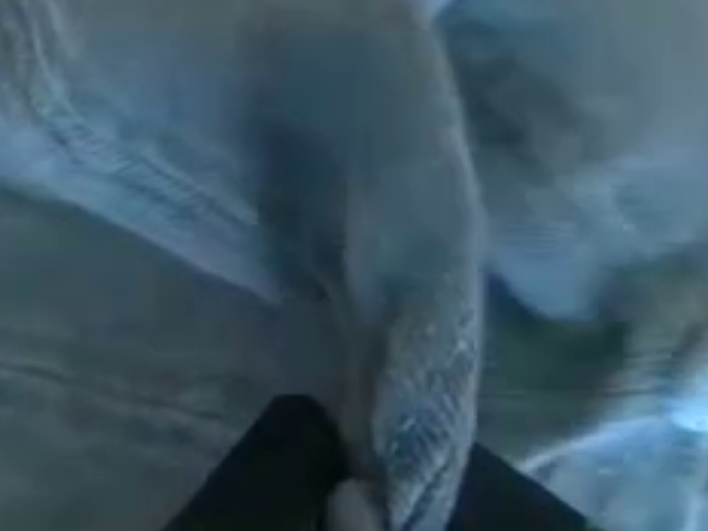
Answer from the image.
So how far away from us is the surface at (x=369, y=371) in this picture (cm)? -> 9.1 centimetres
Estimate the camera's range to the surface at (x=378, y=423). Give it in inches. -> 3.4 inches
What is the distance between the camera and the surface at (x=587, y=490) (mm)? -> 143 millimetres
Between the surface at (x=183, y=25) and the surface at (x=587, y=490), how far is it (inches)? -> 3.3 inches
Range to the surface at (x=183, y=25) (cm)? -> 10.7 centimetres
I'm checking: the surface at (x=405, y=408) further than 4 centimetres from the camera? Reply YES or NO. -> YES
